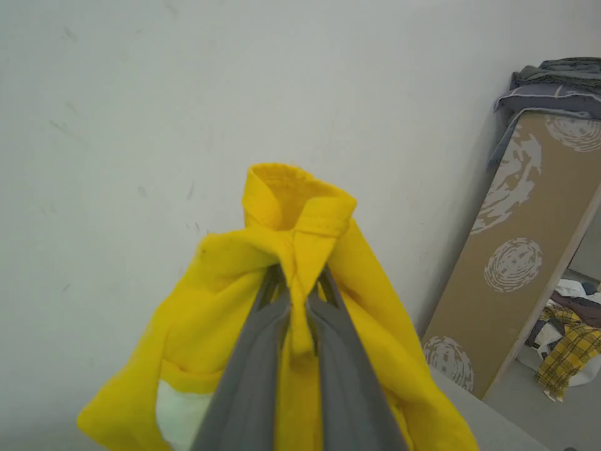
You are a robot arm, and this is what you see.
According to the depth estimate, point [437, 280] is 115.8 centimeters from the camera.
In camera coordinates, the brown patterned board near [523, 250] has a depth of 86.1 centimeters.
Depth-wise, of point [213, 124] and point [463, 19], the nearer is point [213, 124].
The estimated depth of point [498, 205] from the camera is 90.1 centimeters.
